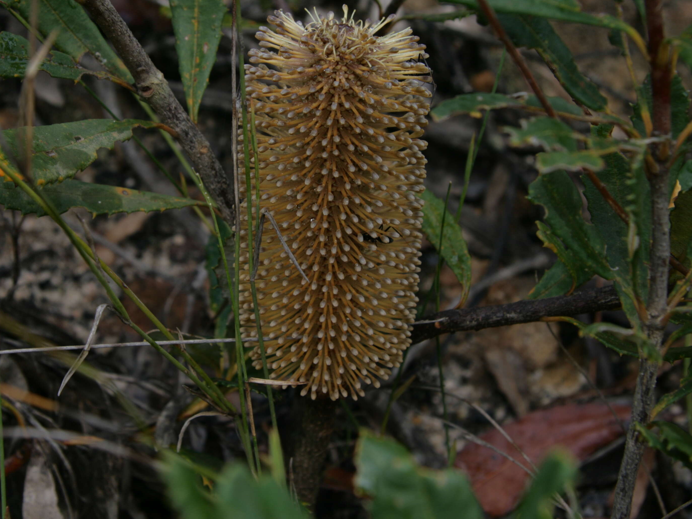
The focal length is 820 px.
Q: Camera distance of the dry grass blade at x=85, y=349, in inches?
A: roughly 10.8 inches
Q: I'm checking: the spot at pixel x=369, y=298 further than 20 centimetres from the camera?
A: yes
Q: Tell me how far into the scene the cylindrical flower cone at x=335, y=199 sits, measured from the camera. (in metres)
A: roughly 0.277 metres
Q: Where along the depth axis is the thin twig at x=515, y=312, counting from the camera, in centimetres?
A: roughly 28.6 centimetres
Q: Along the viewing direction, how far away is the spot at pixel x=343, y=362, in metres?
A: roughly 0.282 metres
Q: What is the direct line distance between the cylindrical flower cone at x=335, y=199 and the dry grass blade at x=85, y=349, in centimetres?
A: roughly 9.8 centimetres
